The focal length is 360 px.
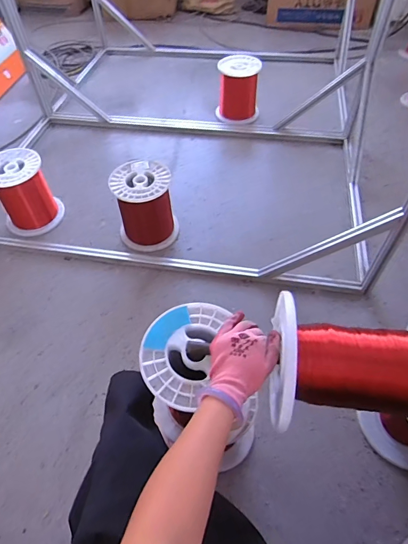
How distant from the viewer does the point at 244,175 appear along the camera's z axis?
1.494m

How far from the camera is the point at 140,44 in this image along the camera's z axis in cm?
209.3

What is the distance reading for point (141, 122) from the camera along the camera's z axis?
1628 millimetres

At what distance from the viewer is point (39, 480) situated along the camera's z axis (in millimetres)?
837

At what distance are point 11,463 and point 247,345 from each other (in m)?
0.712

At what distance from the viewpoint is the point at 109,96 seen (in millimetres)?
1922

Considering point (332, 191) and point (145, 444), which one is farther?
point (332, 191)

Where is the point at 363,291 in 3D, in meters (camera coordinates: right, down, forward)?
(0.475, 0.058, 1.094)

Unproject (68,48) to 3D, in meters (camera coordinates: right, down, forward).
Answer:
(-0.812, -1.348, 2.119)

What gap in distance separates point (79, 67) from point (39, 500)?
2.035 meters

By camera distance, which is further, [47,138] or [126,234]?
[47,138]

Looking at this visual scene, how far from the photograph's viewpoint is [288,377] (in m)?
0.466

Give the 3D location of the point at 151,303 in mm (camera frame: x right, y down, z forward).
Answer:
(-161, 95, 1112)

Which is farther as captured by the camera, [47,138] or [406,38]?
[406,38]

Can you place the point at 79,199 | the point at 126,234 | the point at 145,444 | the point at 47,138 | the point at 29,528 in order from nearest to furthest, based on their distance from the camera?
the point at 145,444 < the point at 29,528 < the point at 126,234 < the point at 79,199 < the point at 47,138

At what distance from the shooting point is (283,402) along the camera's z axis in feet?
1.534

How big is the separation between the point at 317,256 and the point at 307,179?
52.1cm

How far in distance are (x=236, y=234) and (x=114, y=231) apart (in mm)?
430

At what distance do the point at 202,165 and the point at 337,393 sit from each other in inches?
47.97

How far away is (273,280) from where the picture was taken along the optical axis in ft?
3.685

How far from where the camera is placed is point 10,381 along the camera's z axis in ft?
3.179

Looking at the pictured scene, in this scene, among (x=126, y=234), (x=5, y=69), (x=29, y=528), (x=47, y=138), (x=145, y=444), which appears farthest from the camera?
(x=5, y=69)

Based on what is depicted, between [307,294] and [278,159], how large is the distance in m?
0.680
